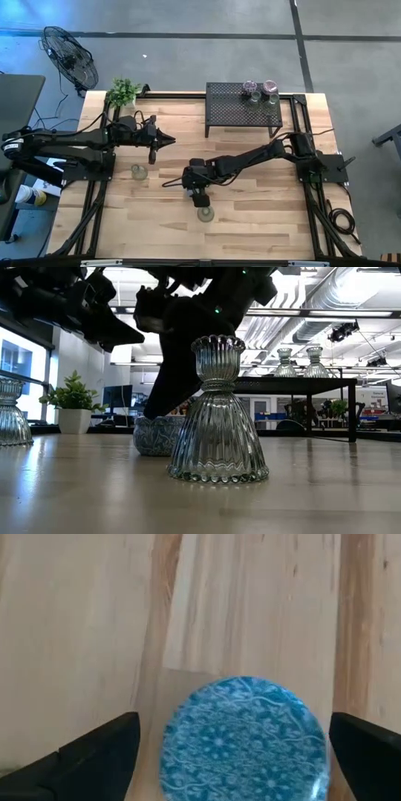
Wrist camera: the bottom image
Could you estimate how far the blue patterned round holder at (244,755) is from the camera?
9.9 centimeters

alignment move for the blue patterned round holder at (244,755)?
Right by 0.0 centimeters / down by 0.5 centimeters

